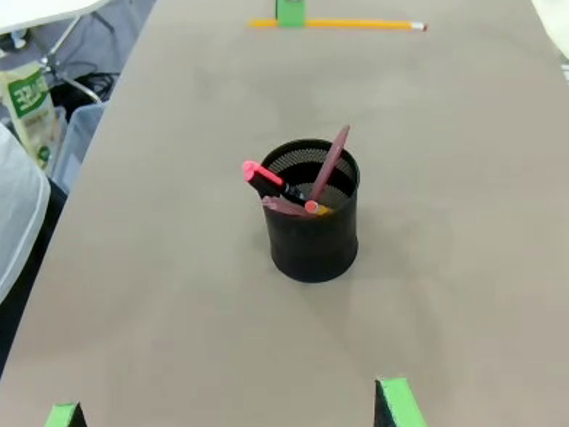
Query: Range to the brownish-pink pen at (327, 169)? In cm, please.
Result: 41cm.
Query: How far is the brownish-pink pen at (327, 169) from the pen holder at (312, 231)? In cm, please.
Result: Somewhere around 5cm.
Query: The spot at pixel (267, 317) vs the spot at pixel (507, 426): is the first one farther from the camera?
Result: Yes
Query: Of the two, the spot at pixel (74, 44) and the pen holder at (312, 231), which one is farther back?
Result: I'd go with the spot at pixel (74, 44).
